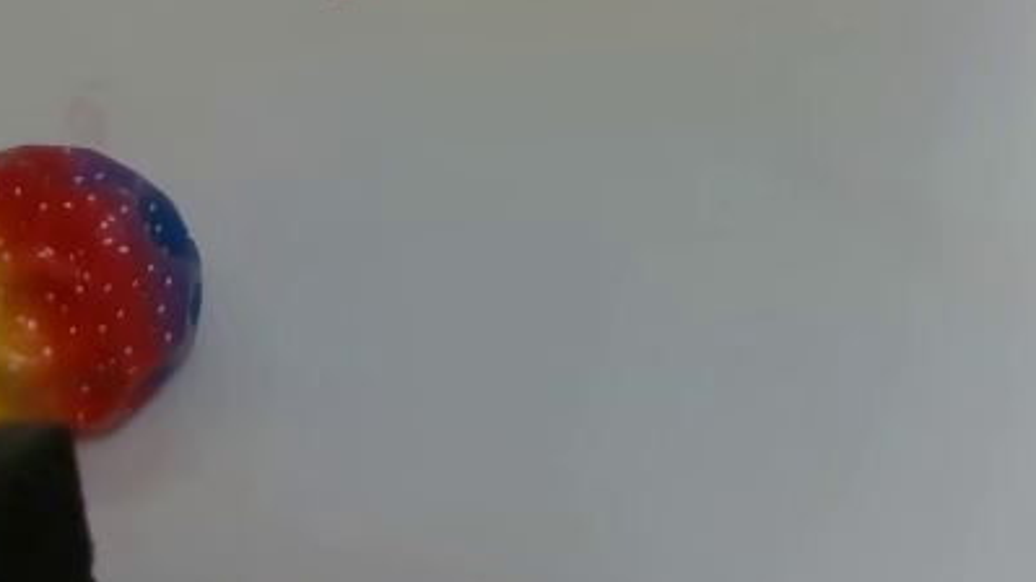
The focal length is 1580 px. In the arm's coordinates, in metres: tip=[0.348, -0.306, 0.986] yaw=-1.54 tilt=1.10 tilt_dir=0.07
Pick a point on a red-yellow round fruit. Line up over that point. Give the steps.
Red-yellow round fruit: at (48, 284)
Going straight down, the gripper lands: below the image
Gap right in the image: about -0.151 m
Gap up in the image: about 0.142 m
Image right, in the arm's axes = (cos(yaw), sin(yaw)) = (cos(-1.54), sin(-1.54)) = (0.031, -1.000)
Image up, in the arm's axes = (-sin(yaw), cos(yaw)) = (1.000, 0.031)
Move = gap right * image right + gap up * image up = -0.151 * (0.031, -1.000) + 0.142 * (1.000, 0.031) = (0.137, 0.155) m
Target = tip + move = (0.348, -0.306) + (0.137, 0.155) = (0.485, -0.151) m
Length of the move = sqrt(0.137^2 + 0.155^2) = 0.207 m
Lined up already (within 0.02 m)? 0.207 >= 0.02, so no
